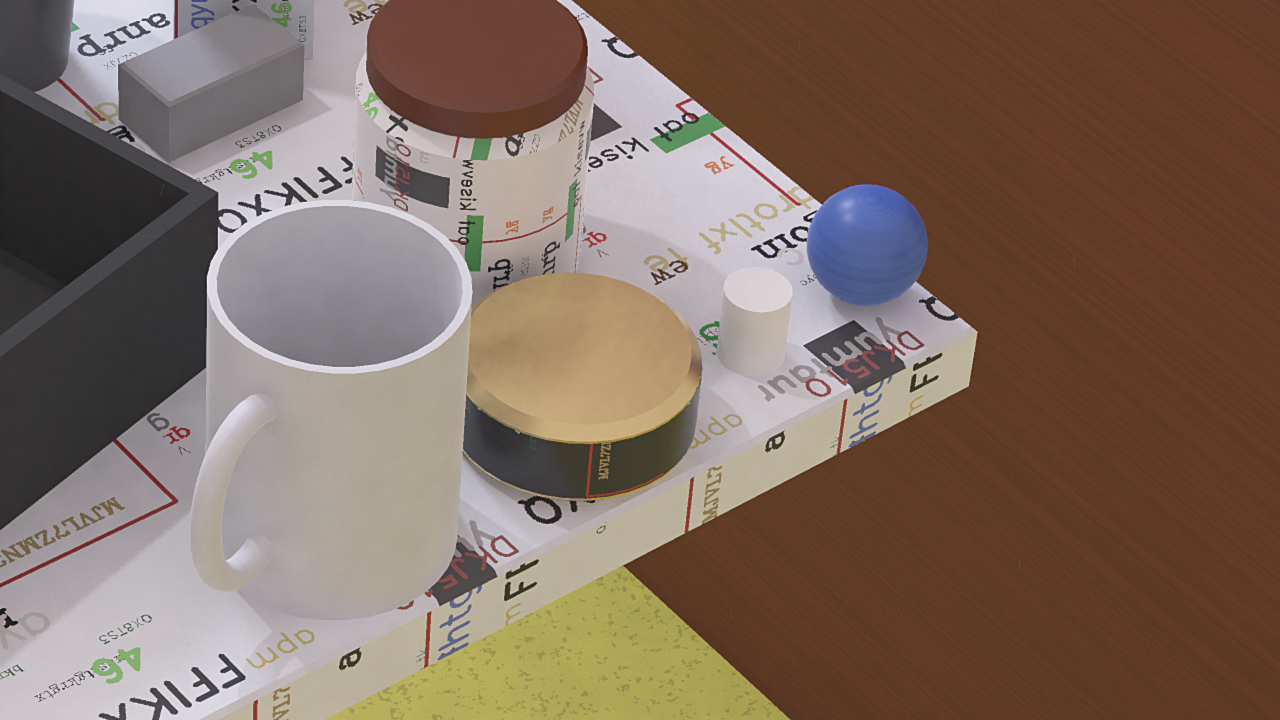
Q: Can you tell how far the block seen at (x=210, y=82) is from the camera? Answer in metres.
A: 1.60 meters.
Q: Determine whether the ball seen at (x=867, y=245) is located at a distance greater than 2.1 meters from the camera. Yes or no?
A: No.
Q: Of pixel (x=815, y=624) and the cylinder seen at (x=754, y=321), which lies nearer to the camera?
A: The cylinder seen at (x=754, y=321).
Q: From the camera, how far is the mug seen at (x=327, y=443)? Answer in metres.
A: 1.39 meters.
Q: Please verify whether the lens is less than 1.2 meters from pixel (x=593, y=6). Yes or no?
A: No.
Q: Tell me which of pixel (x=590, y=364) and pixel (x=722, y=520) sits nearer to the lens.
A: Pixel (x=590, y=364).
Q: Quick one: depth of pixel (x=937, y=230)? Answer in metres.
A: 2.00 meters.
Q: need distance the mug seen at (x=327, y=443) to the ball seen at (x=867, y=245)
Answer in metres.
A: 0.25 meters.
